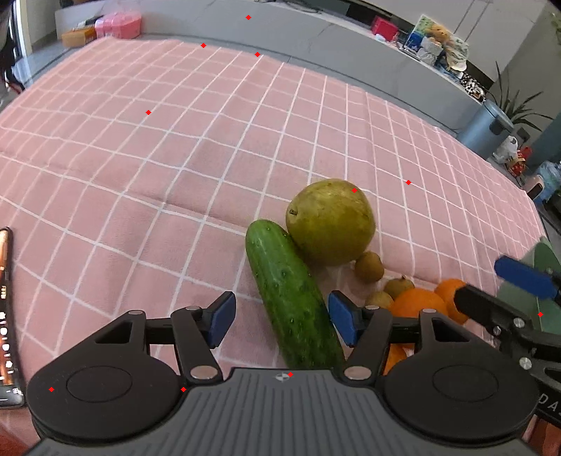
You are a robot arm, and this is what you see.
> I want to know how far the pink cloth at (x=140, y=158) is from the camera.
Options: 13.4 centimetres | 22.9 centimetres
22.9 centimetres
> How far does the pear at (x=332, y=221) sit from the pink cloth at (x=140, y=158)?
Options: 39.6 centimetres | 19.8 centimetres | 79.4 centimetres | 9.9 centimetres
19.8 centimetres
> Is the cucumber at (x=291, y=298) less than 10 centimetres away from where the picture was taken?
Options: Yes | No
No
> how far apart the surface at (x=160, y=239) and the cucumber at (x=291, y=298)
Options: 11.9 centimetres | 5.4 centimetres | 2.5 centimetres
11.9 centimetres
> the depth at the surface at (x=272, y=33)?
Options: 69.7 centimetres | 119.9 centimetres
119.9 centimetres
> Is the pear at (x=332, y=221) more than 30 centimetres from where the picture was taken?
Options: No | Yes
No
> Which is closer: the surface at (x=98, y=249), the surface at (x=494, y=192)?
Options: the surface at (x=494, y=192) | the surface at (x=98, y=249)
the surface at (x=98, y=249)
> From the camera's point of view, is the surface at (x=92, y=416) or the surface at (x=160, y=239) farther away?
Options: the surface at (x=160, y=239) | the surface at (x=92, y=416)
the surface at (x=160, y=239)
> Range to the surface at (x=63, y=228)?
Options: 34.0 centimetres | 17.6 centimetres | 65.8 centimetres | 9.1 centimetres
17.6 centimetres
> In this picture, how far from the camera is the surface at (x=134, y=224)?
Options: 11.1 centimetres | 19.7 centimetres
19.7 centimetres
